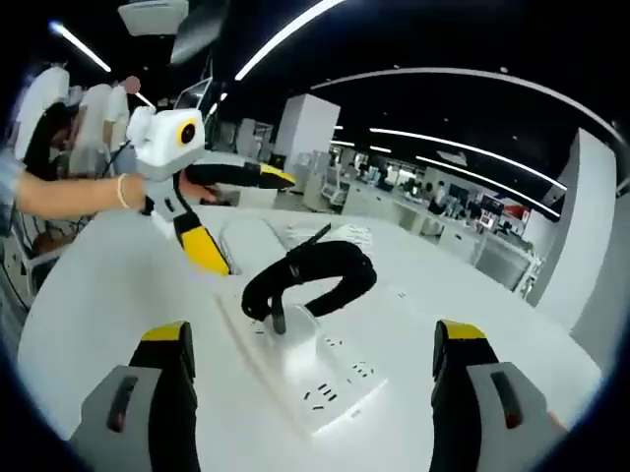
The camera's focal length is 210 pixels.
**From where this photo was taken, how far away is the white charger at column 295, row 339?
Options: 201 millimetres | 129 millimetres**
129 millimetres

**Where along the depth axis is the white power strip at column 325, row 379, counting from the camera?
Options: 141 millimetres | 298 millimetres | 1340 millimetres | 632 millimetres**
141 millimetres

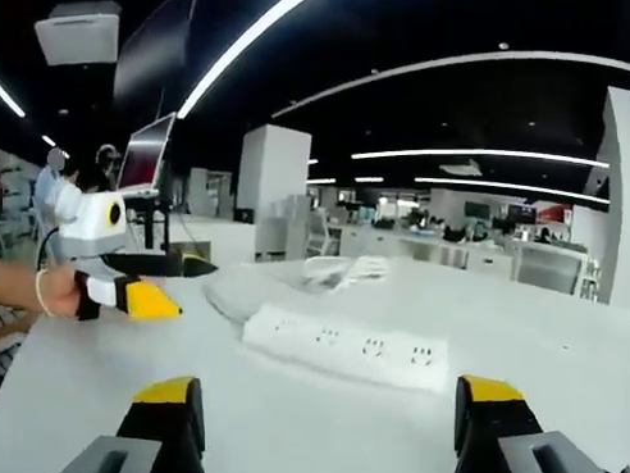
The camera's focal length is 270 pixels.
**From where this photo was taken, how far away is the stand at column 150, row 223?
Options: 836 millimetres | 475 millimetres | 1472 millimetres | 270 millimetres**
836 millimetres

**Where along the depth axis is the power strip at column 350, row 344, counting from the camera?
Options: 146 millimetres | 232 millimetres**
232 millimetres

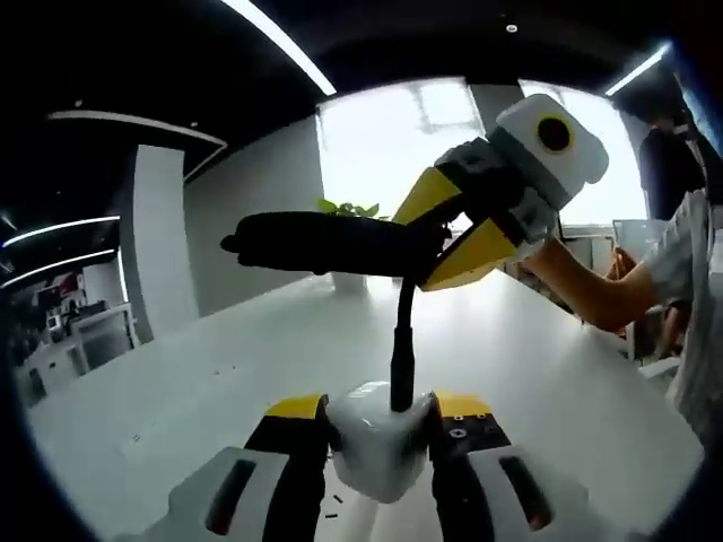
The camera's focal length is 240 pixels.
**From where this photo was taken, how far away is the charger at column 379, row 446?
Options: 15 millimetres | 26 millimetres | 77 millimetres | 45 millimetres**
77 millimetres

**Where along the depth axis is the point at column 458, row 119, counting from the camera?
Options: 3804 millimetres | 1883 millimetres**
1883 millimetres

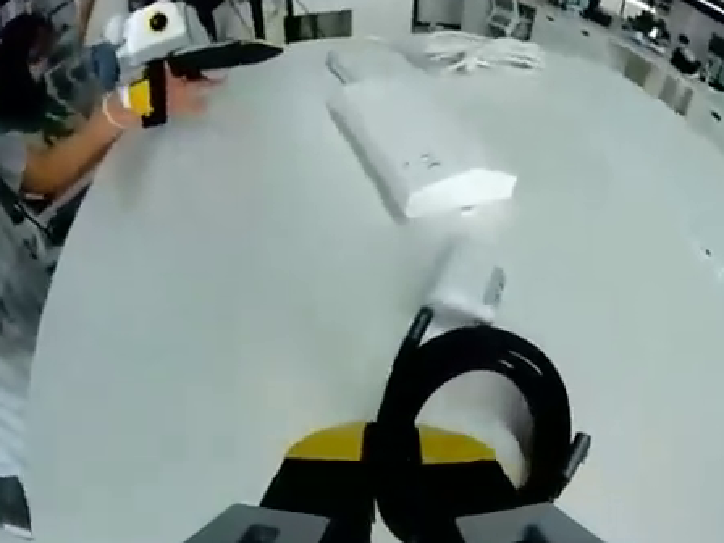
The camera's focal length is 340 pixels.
**From where this photo was taken, how far away is the point at column 180, row 286?
Options: 204 millimetres | 118 millimetres**
204 millimetres

**Where along the depth axis is the power strip at column 417, row 151, counting from the camera?
Options: 245 millimetres | 115 millimetres | 519 millimetres | 54 millimetres**
245 millimetres

